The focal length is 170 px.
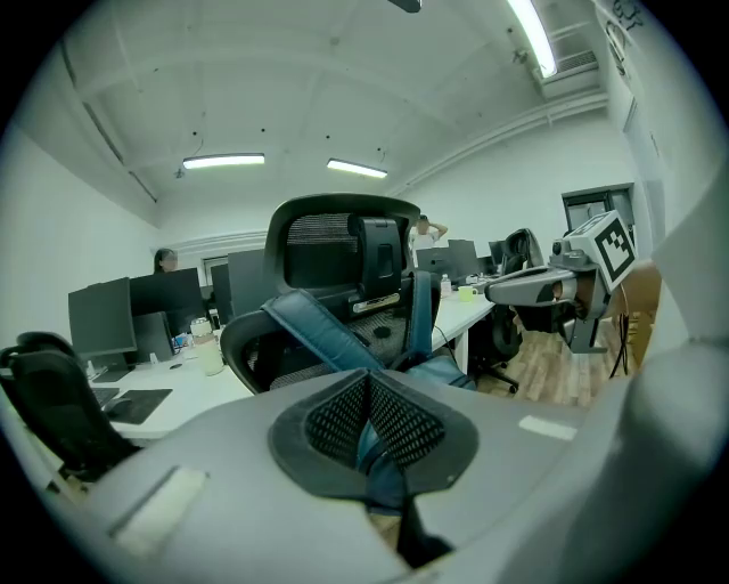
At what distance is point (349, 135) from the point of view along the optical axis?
219.2 centimetres

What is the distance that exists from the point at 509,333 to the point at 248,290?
142.3 centimetres

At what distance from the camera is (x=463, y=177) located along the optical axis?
237.7cm

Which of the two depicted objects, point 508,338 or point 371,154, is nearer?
point 508,338

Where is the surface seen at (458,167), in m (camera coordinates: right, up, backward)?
(1.590, 2.105, -2.381)

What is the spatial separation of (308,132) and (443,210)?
2.61 m

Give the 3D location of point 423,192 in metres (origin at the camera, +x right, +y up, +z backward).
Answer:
(1.141, 1.941, -3.076)

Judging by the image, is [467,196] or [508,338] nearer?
[508,338]

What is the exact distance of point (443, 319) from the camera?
74.9 centimetres

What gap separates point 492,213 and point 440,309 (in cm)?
235.5

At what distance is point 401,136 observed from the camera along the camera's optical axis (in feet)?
7.52

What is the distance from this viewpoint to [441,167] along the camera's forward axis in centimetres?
256.3

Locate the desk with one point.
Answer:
(172, 394)

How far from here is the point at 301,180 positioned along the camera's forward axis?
2989 millimetres

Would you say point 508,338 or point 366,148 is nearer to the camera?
point 508,338

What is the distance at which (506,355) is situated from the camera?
882 mm

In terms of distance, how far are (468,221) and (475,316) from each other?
2449 mm

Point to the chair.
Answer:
(342, 274)

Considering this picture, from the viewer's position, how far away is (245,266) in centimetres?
58.5
